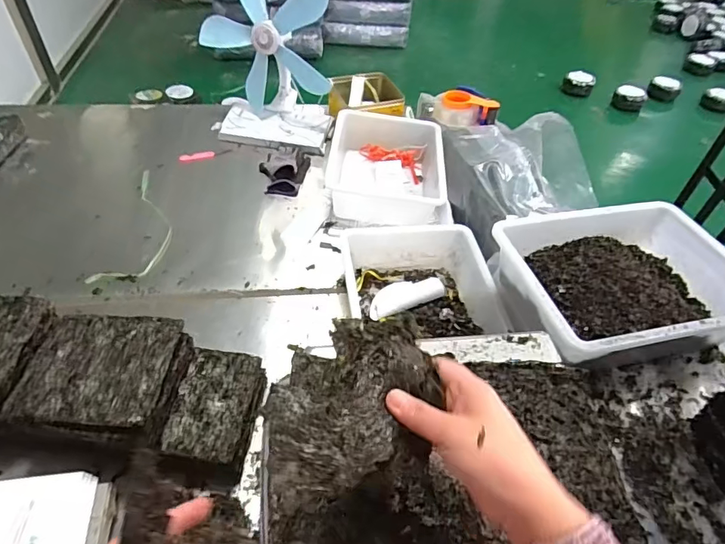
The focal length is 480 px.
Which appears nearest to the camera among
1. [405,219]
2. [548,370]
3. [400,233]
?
[548,370]

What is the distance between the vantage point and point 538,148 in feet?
4.405

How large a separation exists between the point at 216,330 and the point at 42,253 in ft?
1.624

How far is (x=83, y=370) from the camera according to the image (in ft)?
2.252

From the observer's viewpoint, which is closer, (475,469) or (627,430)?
(475,469)

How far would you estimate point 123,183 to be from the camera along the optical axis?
1.475m

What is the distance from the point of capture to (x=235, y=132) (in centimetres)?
136.4

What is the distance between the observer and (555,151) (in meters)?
1.377

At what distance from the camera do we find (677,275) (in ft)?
2.710

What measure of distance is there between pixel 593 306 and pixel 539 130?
804 mm

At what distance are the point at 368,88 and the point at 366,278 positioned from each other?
71.1cm

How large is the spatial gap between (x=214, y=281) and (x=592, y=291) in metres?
0.721

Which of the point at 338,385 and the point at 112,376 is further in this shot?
the point at 112,376

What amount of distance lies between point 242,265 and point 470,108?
74.6 cm

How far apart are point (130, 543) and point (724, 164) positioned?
1746 millimetres

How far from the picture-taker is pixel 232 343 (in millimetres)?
891

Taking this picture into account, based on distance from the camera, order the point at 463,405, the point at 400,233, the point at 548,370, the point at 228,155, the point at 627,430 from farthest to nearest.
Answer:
the point at 228,155
the point at 400,233
the point at 627,430
the point at 548,370
the point at 463,405

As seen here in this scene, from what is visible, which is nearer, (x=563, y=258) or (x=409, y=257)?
(x=563, y=258)

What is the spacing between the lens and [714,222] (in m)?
1.446

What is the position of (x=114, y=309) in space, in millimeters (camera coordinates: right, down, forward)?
(-492, 74, 946)

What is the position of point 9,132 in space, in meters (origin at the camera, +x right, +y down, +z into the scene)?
(-0.949, -0.376, 1.284)

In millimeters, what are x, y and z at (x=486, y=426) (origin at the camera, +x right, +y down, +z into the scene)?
(83, 104, 322)

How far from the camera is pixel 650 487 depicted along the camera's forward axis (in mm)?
612
